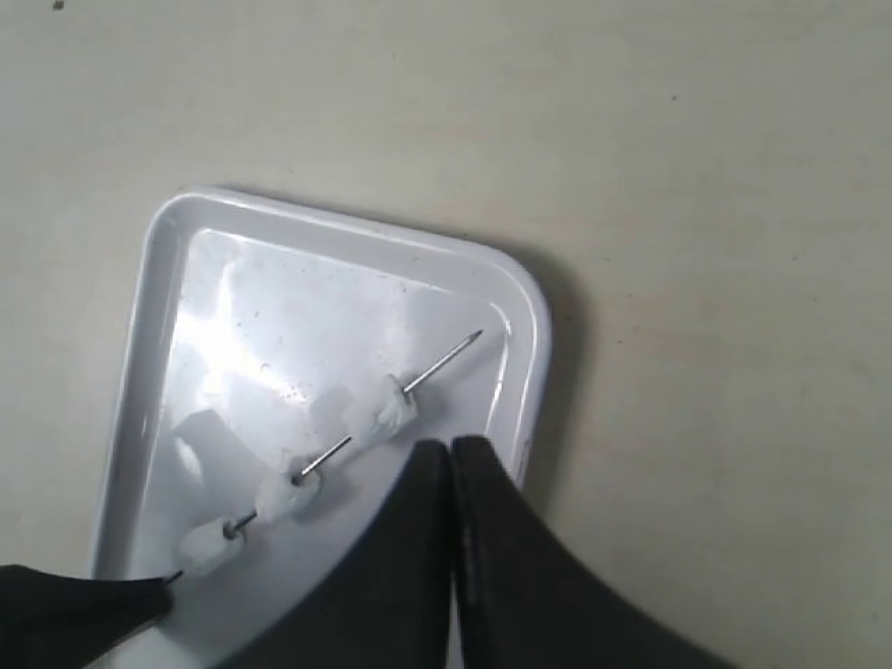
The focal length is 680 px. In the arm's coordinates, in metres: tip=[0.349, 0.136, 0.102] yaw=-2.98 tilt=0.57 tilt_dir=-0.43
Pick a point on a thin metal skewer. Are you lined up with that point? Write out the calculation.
Thin metal skewer: pixel (230, 530)
Going straight down, the gripper lands at: (613, 394)
Error right in the picture ≈ -0.161 m
Error up in the picture ≈ -0.075 m
Picture right, in the arm's axes = (cos(yaw), sin(yaw)) = (cos(-2.98), sin(-2.98)) = (-0.987, -0.161)
Picture up, in the arm's axes = (-sin(yaw), cos(yaw)) = (0.161, -0.987)
Move = error right × picture right + error up × picture up = -0.161 × (-0.987, -0.161) + (-0.075) × (0.161, -0.987) = (0.147, 0.100) m
New position = tip + move = (0.349, 0.136) + (0.147, 0.100) = (0.496, 0.236) m
Length of the move = √(0.147² + 0.100²) = 0.178 m
Lined up (within 0.02 m)? 0.178 ≥ 0.02, so no
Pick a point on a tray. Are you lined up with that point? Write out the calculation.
Tray: pixel (276, 305)
Going straight down, the gripper lands at: (613, 394)
Error right in the picture ≈ -0.142 m
Error up in the picture ≈ 0.023 m
Picture right, in the arm's axes = (cos(yaw), sin(yaw)) = (cos(-2.98), sin(-2.98)) = (-0.987, -0.161)
Picture up, in the arm's axes = (-sin(yaw), cos(yaw)) = (0.161, -0.987)
Move = error right × picture right + error up × picture up = -0.142 × (-0.987, -0.161) + 0.023 × (0.161, -0.987) = (0.144, 0.000) m
New position = tip + move = (0.349, 0.136) + (0.144, 0.000) = (0.493, 0.136) m
Length of the move = √(0.144² + 0.000²) = 0.144 m
Lined up (within 0.02 m)? 0.144 ≥ 0.02, so no
